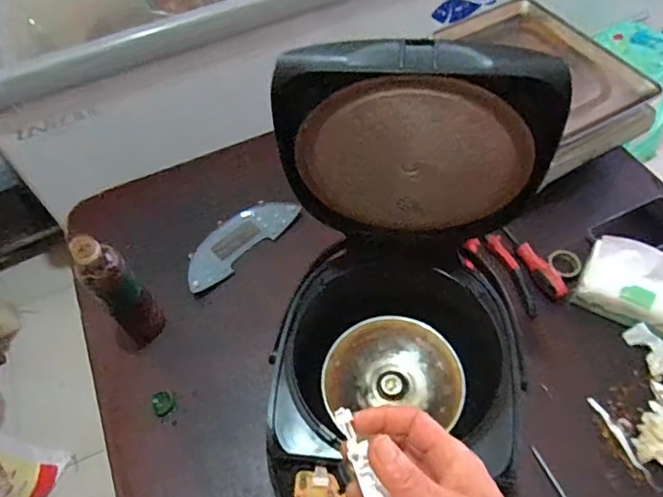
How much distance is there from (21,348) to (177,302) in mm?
1181

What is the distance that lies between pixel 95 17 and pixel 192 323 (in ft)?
4.67

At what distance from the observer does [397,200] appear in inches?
23.01

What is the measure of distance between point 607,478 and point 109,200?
899mm

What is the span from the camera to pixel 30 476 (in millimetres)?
1305

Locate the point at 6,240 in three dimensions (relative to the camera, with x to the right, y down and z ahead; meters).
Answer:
(-1.113, -0.028, 1.802)

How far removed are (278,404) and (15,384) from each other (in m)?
1.43

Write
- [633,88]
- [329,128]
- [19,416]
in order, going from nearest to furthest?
[329,128] < [633,88] < [19,416]

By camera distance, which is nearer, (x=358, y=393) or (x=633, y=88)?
(x=358, y=393)

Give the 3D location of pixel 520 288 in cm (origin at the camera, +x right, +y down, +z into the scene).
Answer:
(28.0, 5.9, 78.1)

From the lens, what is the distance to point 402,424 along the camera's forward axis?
35.9 centimetres

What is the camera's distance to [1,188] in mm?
1713

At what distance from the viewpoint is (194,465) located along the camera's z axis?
2.230 ft

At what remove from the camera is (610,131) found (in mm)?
923

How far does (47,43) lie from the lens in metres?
1.69

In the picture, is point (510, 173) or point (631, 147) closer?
point (510, 173)

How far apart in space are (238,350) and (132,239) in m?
0.37

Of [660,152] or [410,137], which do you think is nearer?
[410,137]

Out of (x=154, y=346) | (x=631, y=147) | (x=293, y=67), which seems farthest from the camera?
(x=631, y=147)

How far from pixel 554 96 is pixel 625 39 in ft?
4.89

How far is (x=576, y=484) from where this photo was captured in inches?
24.98

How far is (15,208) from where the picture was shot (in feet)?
5.77

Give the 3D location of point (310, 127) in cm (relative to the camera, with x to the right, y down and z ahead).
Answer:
(-2.0, -11.8, 51.1)
